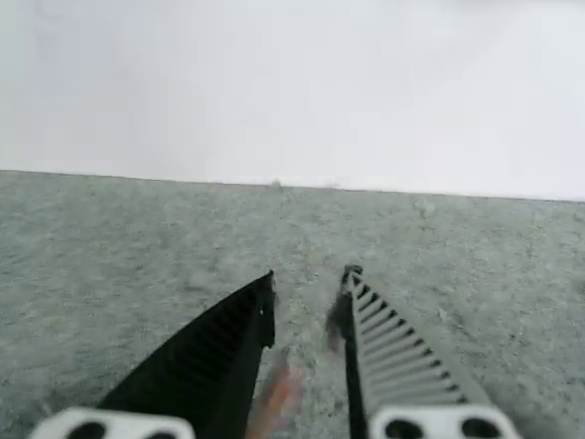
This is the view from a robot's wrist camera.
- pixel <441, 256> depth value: 15.6 inches
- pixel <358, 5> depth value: 15.7 inches
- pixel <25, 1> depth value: 15.7 inches
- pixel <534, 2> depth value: 15.6 inches
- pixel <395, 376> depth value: 3.4 inches
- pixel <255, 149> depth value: 18.6 inches
